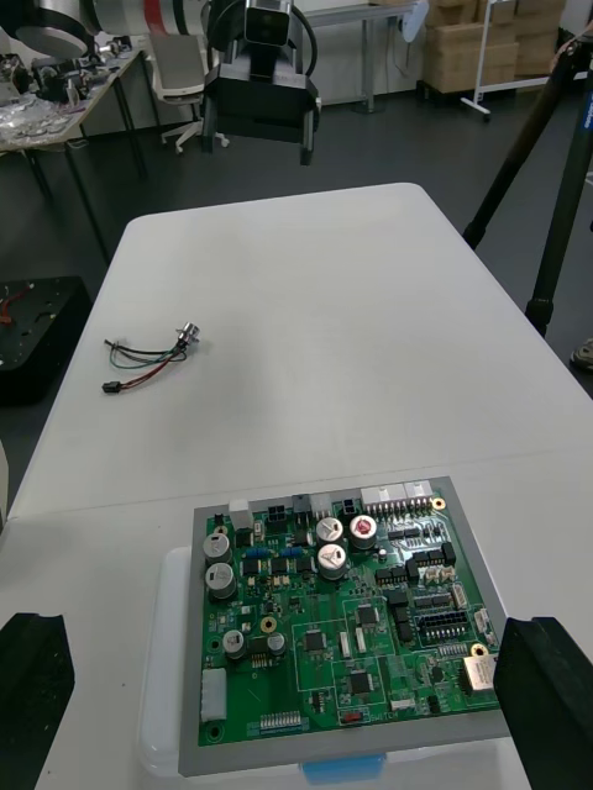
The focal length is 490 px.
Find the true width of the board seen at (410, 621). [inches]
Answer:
About 6.8 in across.
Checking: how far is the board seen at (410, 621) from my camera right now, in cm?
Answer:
Around 28.9 cm.
